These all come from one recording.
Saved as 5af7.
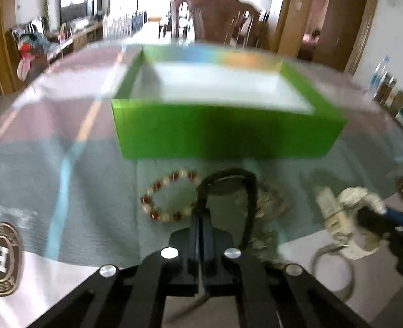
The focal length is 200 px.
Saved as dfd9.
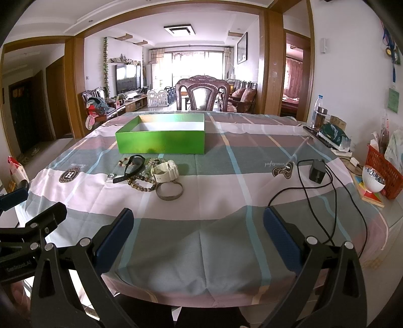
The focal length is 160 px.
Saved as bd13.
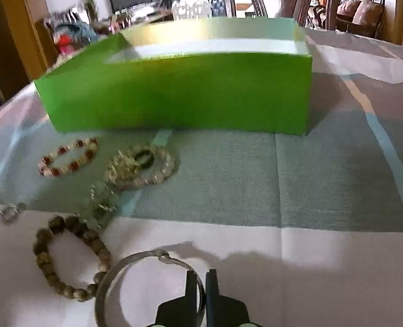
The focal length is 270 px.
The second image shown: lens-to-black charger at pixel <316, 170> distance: 0.328 m.
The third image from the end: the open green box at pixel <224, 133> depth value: 0.199 m.
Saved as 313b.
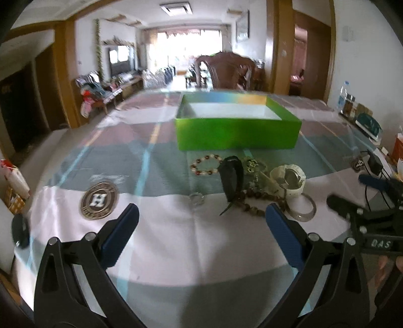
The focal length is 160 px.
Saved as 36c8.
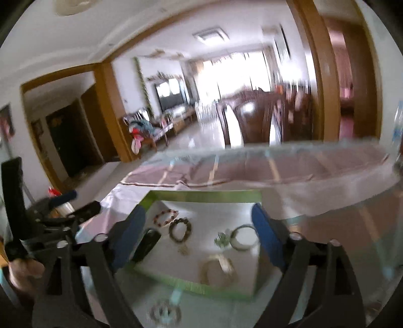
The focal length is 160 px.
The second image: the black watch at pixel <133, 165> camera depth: 0.403 m.
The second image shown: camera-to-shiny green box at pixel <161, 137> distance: 0.425 m.
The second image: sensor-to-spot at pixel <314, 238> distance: 0.060 m.
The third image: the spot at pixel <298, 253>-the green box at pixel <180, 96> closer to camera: The spot at pixel <298, 253>.
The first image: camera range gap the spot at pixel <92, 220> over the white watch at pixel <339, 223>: 0.029 m.
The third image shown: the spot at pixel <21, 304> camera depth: 0.127 m.
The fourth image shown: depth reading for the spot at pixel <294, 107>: 0.617 m.
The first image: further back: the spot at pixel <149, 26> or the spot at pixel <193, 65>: The spot at pixel <149, 26>.
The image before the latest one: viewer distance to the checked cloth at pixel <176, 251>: 0.160 m.
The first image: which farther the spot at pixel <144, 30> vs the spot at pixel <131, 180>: The spot at pixel <144, 30>.
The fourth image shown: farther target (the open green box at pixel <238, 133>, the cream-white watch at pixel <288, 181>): The open green box.
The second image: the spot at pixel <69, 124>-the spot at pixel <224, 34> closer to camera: The spot at pixel <69, 124>.
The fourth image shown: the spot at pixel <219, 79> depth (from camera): 1.013 m.
